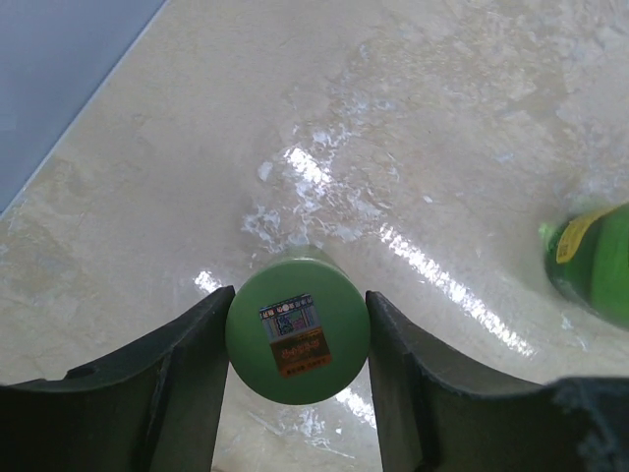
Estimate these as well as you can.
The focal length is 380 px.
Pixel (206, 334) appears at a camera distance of 11.0 cm.
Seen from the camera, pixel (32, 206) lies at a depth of 23.7 cm.
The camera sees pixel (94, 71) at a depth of 23.7 cm.
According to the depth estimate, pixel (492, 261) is 23.3 cm from the camera.
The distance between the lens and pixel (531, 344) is 23.4 cm.
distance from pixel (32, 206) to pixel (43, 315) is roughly 6.8 cm
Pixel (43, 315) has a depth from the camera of 23.9 cm.
